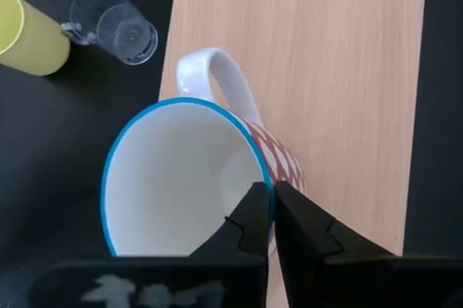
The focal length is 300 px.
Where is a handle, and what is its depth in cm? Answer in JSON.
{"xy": [212, 58], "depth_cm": 13.4}
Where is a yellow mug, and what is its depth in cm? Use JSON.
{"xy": [33, 43], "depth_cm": 37.0}
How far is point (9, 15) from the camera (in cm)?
37.7
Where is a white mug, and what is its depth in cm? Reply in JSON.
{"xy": [195, 149], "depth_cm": 14.1}
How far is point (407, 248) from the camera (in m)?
0.344
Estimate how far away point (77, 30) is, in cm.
35.5
